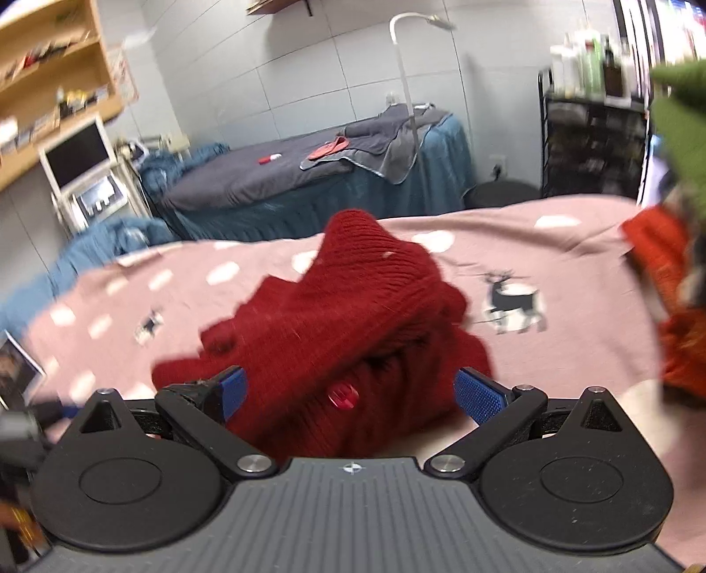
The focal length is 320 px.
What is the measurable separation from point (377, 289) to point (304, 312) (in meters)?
0.05

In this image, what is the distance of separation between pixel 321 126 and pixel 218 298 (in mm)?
1491

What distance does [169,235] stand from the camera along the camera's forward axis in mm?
978

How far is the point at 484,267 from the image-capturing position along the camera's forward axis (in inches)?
15.21

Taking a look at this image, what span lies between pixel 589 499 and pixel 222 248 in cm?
77.6

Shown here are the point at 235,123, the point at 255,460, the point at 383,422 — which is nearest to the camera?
the point at 255,460

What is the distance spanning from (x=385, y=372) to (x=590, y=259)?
0.28 meters

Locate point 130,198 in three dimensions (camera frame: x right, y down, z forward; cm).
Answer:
(-96.7, -39.5, 115.9)

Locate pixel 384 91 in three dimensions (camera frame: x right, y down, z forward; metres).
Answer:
(0.146, -0.972, 1.422)

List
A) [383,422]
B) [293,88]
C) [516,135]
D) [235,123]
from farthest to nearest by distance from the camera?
[235,123] → [293,88] → [516,135] → [383,422]

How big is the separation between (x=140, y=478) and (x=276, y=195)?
117.8 centimetres

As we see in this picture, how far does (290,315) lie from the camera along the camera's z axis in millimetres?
215

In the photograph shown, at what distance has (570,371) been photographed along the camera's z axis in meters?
0.24

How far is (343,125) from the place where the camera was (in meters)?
1.59

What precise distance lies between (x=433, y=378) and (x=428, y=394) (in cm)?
1.3

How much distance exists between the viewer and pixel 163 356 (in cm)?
45.9

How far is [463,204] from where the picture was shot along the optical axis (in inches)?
44.10

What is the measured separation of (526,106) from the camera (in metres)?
1.12

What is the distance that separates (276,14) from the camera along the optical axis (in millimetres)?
1348

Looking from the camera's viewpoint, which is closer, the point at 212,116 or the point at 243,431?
the point at 243,431

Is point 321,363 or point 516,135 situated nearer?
point 321,363

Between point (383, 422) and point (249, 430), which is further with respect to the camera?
point (383, 422)

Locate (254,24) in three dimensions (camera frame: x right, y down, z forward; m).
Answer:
(-0.598, -1.585, 1.445)
